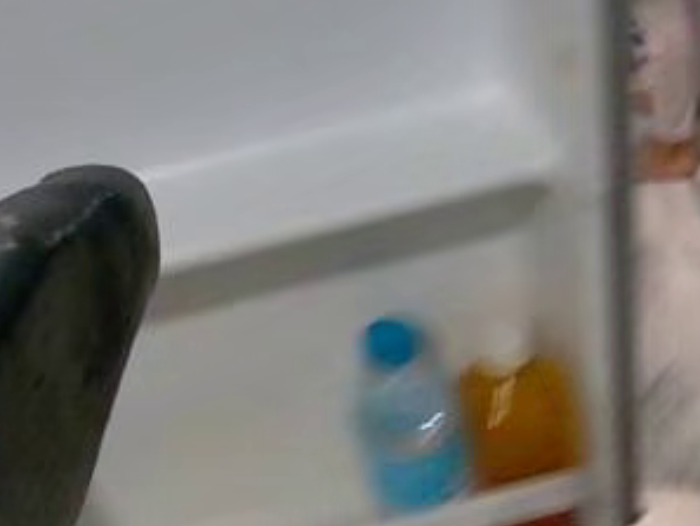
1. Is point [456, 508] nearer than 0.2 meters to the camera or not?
No.
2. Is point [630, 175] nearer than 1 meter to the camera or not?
Yes.
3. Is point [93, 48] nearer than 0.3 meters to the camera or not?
No.
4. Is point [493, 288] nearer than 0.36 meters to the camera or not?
No.
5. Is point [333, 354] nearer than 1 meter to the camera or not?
Yes.
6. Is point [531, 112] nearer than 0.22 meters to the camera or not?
No.
